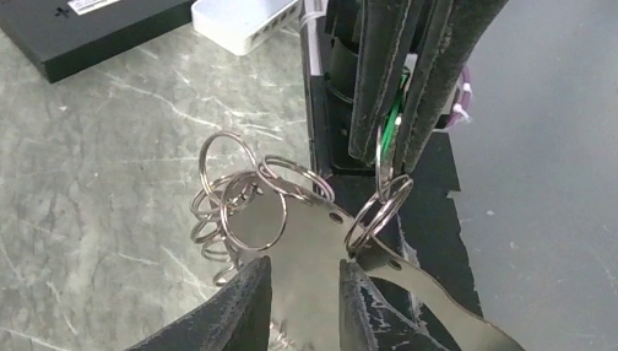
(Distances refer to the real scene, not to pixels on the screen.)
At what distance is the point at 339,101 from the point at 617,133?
284mm

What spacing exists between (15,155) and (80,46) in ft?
0.370

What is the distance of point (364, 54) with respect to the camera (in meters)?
0.103

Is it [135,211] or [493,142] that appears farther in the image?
[493,142]

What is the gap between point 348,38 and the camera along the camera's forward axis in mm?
411

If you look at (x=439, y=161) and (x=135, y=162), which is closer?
(x=135, y=162)

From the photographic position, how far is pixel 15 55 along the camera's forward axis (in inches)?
19.49

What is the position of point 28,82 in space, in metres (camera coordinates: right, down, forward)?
(-0.246, -0.081, 0.477)

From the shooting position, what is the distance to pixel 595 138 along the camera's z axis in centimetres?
51.2

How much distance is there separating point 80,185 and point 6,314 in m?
0.110

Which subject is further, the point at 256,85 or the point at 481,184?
the point at 256,85

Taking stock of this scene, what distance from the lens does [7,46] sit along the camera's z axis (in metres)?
0.501

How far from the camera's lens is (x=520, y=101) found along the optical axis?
531mm

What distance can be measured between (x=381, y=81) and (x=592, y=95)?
1.746ft

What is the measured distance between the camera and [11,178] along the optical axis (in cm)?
41.7

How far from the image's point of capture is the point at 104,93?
47.9 centimetres

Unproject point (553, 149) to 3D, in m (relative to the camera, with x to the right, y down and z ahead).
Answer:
(0.233, -0.025, 0.497)

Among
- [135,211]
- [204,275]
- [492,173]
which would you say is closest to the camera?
[204,275]

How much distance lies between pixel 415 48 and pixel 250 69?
432 mm

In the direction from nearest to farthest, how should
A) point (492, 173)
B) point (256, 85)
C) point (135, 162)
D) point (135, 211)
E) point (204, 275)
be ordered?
point (204, 275) < point (135, 211) < point (135, 162) < point (492, 173) < point (256, 85)

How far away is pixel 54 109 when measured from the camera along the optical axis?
0.461 metres

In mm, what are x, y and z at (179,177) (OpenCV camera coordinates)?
(-105, 2, 435)

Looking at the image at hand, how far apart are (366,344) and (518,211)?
0.402 meters
